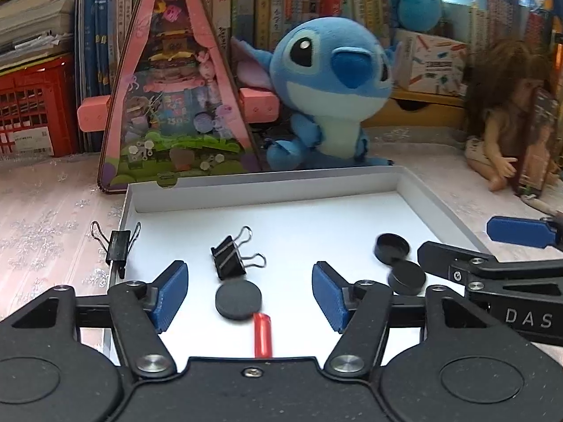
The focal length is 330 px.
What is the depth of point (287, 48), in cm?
33.5
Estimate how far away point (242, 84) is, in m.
0.391
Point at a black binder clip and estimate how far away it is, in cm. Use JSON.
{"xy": [228, 259], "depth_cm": 25.1}
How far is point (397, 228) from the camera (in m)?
0.310
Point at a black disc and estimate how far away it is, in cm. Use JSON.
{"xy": [238, 299], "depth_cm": 22.2}
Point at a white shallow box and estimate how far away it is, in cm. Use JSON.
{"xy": [304, 217], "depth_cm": 31.9}
